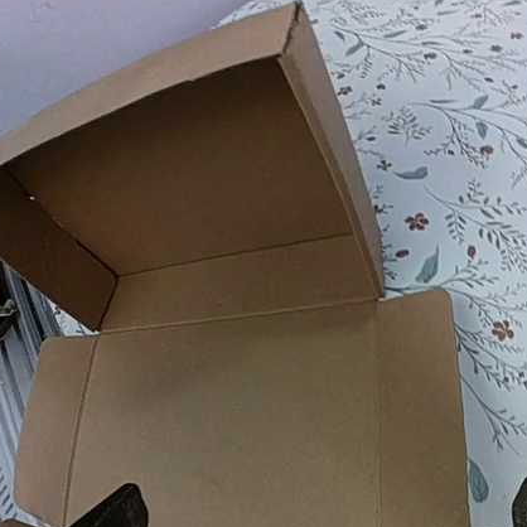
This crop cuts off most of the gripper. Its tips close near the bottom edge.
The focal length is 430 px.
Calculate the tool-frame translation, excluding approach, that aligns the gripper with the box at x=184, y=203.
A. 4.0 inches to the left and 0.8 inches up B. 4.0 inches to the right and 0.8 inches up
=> A
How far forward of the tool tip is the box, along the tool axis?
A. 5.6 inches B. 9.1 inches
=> B
